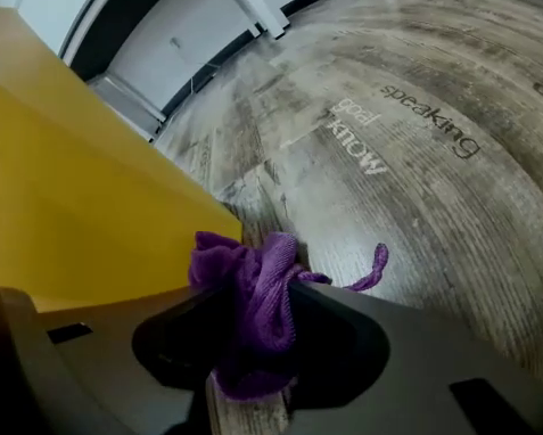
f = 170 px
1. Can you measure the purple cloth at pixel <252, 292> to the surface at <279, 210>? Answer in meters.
Just about 0.082 m.
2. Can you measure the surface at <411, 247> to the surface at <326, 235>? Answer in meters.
Just about 0.059 m.
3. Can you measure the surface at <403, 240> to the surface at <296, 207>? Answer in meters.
Just about 0.087 m.
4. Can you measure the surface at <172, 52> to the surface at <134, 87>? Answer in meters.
Just about 0.458 m.
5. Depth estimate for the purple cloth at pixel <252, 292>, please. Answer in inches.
Approximately 4.0 in.
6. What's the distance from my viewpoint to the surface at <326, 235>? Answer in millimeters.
Somewhere near 128 mm.
